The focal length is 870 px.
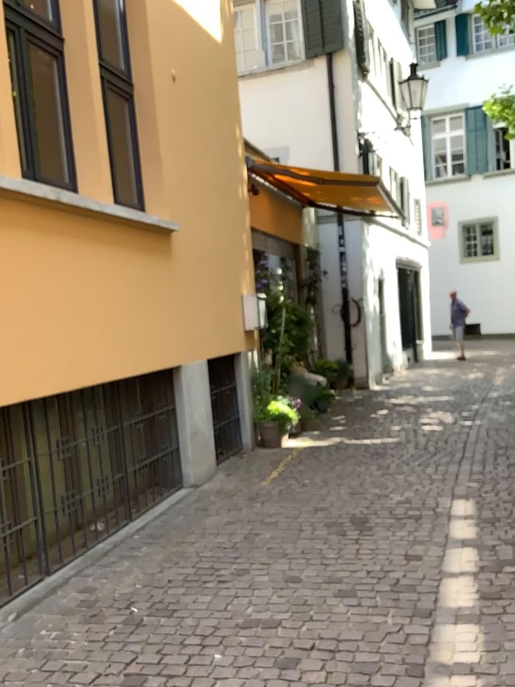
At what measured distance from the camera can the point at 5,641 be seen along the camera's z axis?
380 cm

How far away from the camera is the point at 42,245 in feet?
15.6

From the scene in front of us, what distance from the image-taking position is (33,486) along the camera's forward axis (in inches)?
187

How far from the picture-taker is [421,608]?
3.88 metres

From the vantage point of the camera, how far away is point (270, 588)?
4312 millimetres

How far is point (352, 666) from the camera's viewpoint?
3.32 meters

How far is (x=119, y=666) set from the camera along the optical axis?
346 cm

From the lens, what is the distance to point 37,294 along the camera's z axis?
15.2 feet
